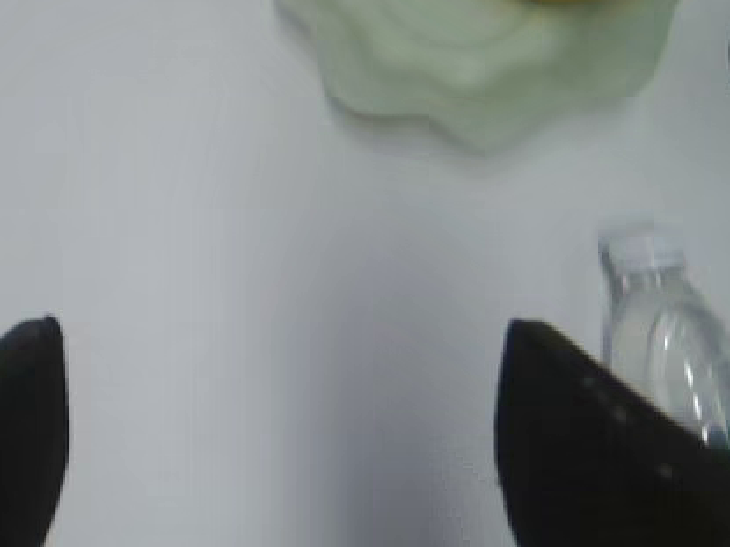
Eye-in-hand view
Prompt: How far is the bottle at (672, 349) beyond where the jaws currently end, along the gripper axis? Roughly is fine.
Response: approx. 23 centimeters

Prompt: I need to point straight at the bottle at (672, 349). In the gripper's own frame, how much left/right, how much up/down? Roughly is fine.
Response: 18 centimeters to the right, 14 centimeters down

